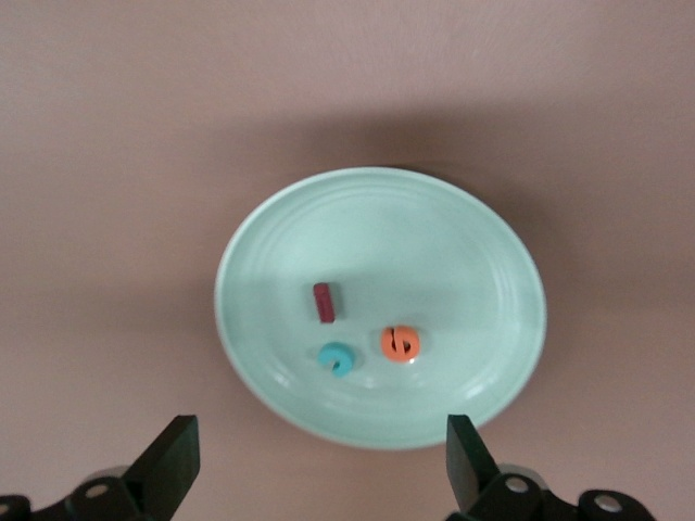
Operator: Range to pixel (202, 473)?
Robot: Pixel (202, 473) has a depth from the camera of 0.370 m.
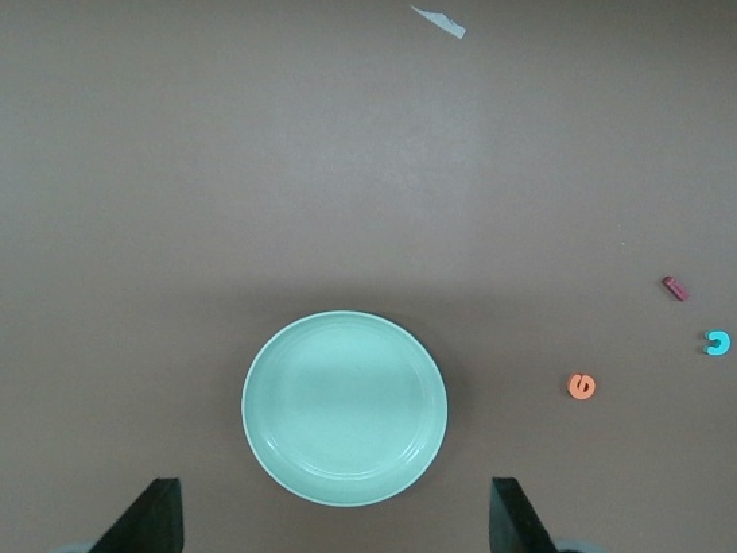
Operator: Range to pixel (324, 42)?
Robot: Pixel (324, 42) has a depth from the camera of 0.484 m.
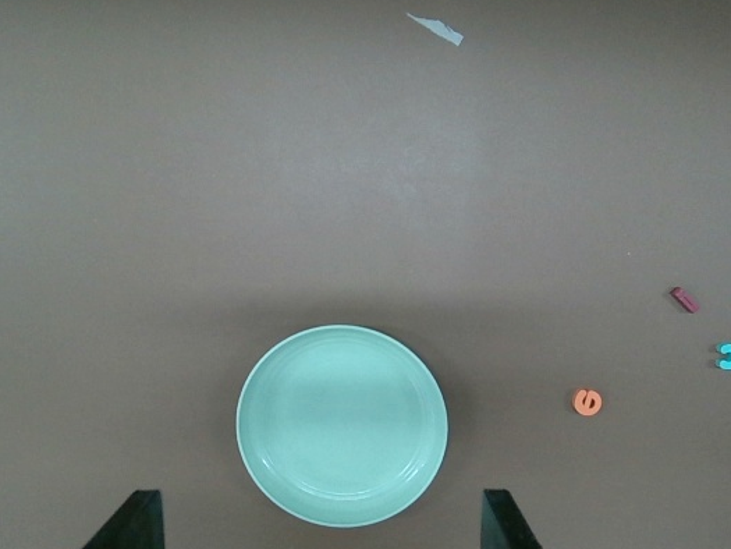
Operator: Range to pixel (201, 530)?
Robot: Pixel (201, 530) has a depth from the camera of 0.535 m.
